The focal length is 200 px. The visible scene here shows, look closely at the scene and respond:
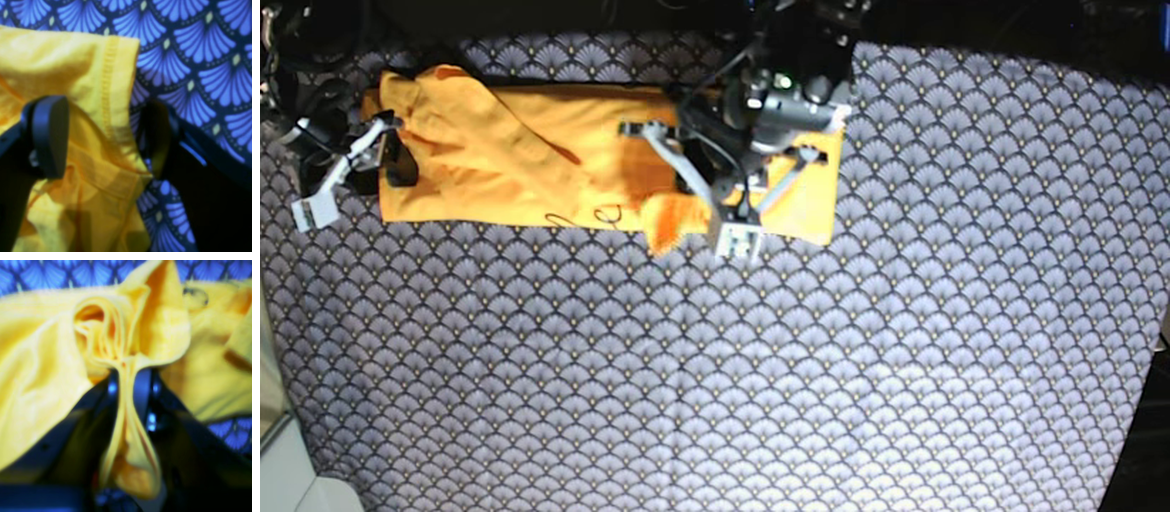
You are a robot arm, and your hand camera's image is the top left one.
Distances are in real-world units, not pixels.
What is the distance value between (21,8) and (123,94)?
0.102 meters

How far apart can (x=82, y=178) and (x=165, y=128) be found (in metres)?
0.046

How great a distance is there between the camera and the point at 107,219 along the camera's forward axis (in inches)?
3.67

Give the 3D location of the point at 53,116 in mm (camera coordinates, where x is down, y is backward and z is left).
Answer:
(-4, -76, 29)

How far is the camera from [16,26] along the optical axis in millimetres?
124

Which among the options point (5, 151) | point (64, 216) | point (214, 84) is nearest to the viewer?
point (5, 151)

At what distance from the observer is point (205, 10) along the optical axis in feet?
0.362

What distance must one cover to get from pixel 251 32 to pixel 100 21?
3.21 inches

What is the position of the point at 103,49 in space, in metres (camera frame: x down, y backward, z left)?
(-0.032, -0.082, 0.010)

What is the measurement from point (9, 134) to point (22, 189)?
0.023 m

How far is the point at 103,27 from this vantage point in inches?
4.60

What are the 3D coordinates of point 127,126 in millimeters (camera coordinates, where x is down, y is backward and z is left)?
(0, -87, 0)

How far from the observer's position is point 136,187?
9.4 cm

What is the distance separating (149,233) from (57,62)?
10.5 centimetres

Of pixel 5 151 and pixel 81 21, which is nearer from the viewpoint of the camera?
pixel 5 151

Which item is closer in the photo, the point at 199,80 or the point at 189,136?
the point at 189,136

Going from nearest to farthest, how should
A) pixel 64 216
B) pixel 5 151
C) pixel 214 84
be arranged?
pixel 5 151, pixel 64 216, pixel 214 84

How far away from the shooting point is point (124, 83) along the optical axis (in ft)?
0.272

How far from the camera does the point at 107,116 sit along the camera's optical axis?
8.6 centimetres

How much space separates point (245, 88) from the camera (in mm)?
109

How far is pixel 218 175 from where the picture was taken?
0.065m

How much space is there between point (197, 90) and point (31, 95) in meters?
0.087

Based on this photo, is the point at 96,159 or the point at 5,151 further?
the point at 96,159
